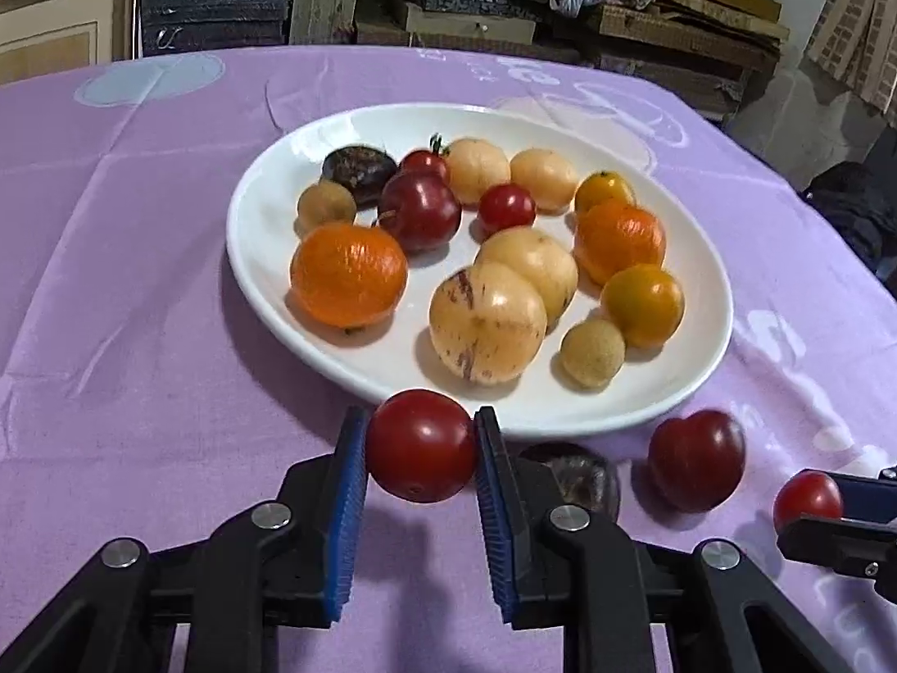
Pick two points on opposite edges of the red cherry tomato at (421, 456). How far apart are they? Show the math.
Actual span ≈ 2.7 cm
Endpoints: (421, 389), (421, 503)
Span in pixels = 503 − 389 = 114 px
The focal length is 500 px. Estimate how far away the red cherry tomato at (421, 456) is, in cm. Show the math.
Depth = focal length × actual span ÷ span in pixels = 500 × 2.7 ÷ 114 = 11.8 cm
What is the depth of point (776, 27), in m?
1.14
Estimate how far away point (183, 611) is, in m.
0.06
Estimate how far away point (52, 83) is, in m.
0.42
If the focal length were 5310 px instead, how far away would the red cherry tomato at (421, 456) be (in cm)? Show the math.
Depth = focal length × actual span ÷ span in pixels = 5310 × 2.7 ÷ 114 = 125.8 cm
